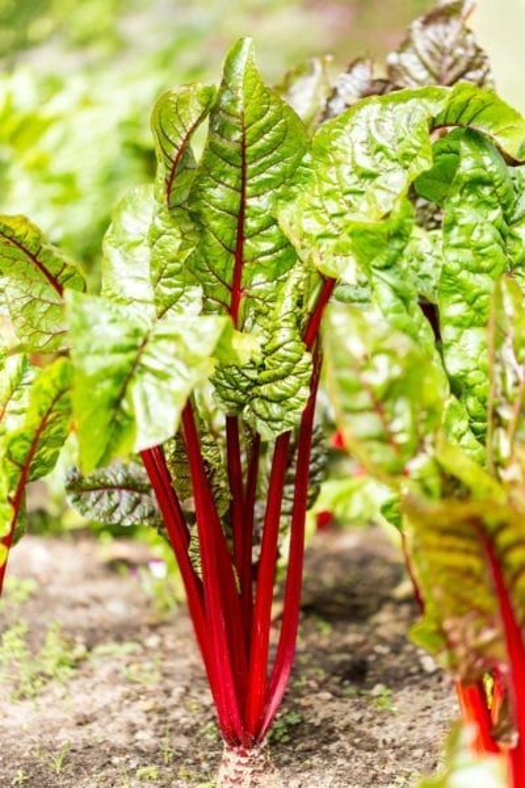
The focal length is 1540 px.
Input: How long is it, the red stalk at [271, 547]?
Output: Around 34.4 cm, longest side.
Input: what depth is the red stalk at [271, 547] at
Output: I'd say 116.0 cm.
